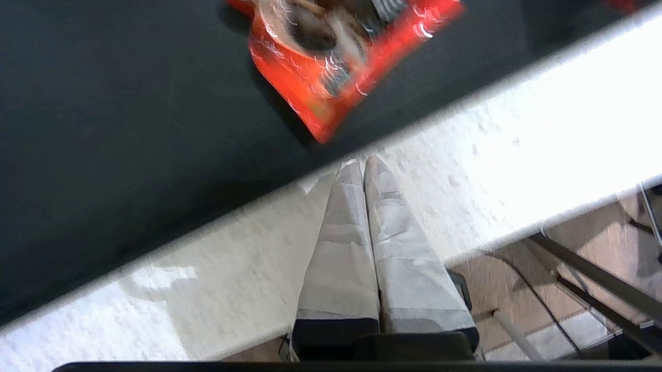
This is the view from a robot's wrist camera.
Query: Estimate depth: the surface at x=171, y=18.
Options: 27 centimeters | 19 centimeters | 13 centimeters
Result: 13 centimeters
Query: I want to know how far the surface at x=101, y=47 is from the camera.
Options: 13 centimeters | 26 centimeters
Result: 13 centimeters
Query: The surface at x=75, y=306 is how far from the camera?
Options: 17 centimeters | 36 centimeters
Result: 17 centimeters
